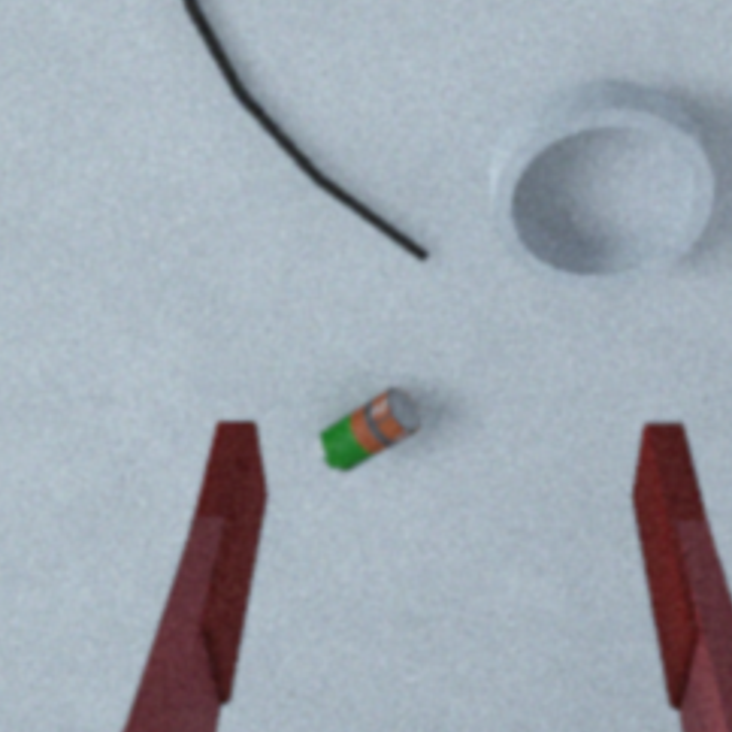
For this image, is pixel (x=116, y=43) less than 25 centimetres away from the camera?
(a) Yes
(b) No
(b)
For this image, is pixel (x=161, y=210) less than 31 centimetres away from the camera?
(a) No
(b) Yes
(a)
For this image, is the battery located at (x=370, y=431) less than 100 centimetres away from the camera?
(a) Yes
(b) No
(a)
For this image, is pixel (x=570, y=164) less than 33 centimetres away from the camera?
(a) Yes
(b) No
(b)
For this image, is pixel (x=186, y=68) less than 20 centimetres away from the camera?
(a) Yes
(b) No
(b)
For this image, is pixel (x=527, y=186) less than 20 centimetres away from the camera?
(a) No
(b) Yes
(a)
